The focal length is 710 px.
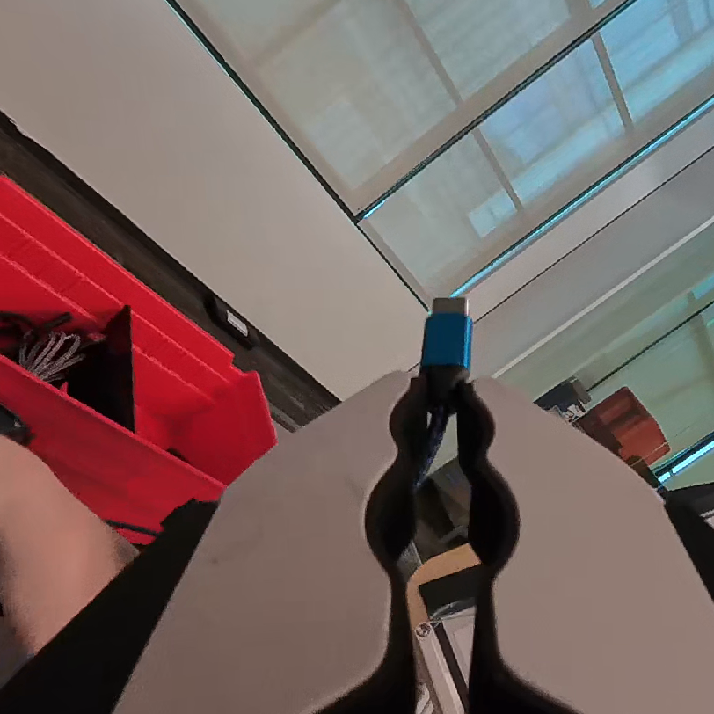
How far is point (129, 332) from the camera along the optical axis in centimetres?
63.0

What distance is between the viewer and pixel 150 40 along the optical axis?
9.101 feet

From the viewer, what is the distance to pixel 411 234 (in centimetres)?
360.4

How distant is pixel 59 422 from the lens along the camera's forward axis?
0.470 metres

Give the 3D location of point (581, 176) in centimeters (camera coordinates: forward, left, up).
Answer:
(365.6, -119.2, 92.3)

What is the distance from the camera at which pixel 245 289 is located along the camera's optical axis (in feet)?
11.353

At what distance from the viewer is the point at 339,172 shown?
3.326 m

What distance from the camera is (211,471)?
27.08 inches

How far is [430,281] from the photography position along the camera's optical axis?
3.801 metres

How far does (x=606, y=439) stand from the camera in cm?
417.4

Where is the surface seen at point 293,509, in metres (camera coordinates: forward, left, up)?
(0.095, 0.008, -0.021)

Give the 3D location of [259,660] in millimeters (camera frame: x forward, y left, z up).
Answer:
(73, 10, -32)
